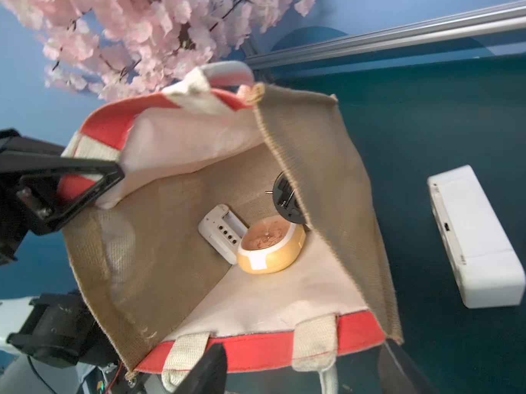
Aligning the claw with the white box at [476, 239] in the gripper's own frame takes 18.0 cm right and 4.2 cm down.
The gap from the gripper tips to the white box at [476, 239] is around 24.4 cm.
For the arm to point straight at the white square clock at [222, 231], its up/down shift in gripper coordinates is 9.5 cm down.
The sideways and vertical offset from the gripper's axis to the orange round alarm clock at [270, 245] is 3.4 cm left and 9.9 cm down.
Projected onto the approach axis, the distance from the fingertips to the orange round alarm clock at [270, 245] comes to 23.9 cm.
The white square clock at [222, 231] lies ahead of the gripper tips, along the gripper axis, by 27.1 cm.
